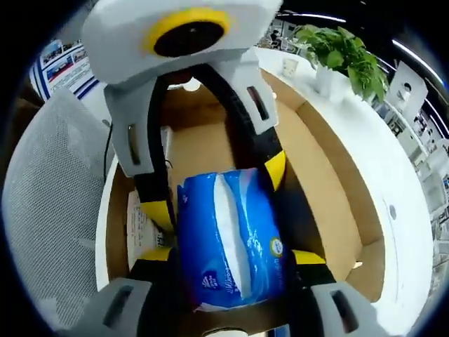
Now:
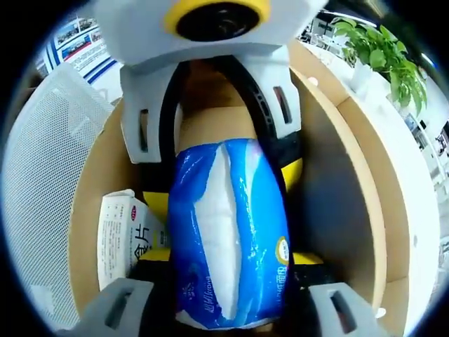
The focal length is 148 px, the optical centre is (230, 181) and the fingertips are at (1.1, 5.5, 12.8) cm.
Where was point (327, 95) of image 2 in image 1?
[286, 103]
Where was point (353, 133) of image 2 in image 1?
[312, 133]
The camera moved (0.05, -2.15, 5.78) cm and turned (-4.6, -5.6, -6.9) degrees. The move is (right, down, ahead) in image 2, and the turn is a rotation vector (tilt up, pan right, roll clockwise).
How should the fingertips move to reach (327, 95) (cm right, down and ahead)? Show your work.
Same point in image 1: (286, 103)
Lens distortion: too large to triangulate
Estimated depth ≈ 16.7 cm
Right of the camera ≈ 15.3 cm
Down from the camera ≈ -13.6 cm
From the fingertips = (right, down, depth) - fingertips = (15.3, -13.6, 16.7) - (1.1, 5.5, 12.8) = (14.2, -19.1, 3.9) cm
Between the fingers? no
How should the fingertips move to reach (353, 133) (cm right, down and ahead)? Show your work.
Same point in image 1: (312, 133)
Lens distortion: too large to triangulate
Estimated depth ≈ 16.1 cm
Right of the camera ≈ 19.0 cm
Down from the camera ≈ -7.5 cm
From the fingertips = (right, down, depth) - fingertips = (19.0, -7.5, 16.1) - (1.1, 5.5, 12.8) = (17.9, -13.0, 3.3) cm
Between the fingers? no
